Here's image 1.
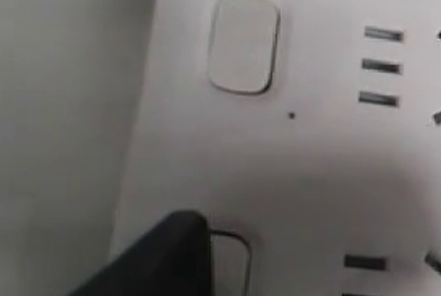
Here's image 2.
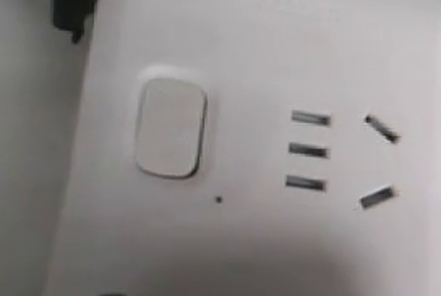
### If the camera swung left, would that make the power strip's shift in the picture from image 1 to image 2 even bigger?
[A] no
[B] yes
[A] no

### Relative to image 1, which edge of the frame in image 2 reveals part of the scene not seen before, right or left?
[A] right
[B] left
[A] right

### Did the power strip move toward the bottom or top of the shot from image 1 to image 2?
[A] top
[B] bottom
[B] bottom

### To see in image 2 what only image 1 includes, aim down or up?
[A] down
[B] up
[A] down

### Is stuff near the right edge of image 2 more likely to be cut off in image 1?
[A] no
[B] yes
[B] yes

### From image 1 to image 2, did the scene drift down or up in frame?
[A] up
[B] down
[B] down

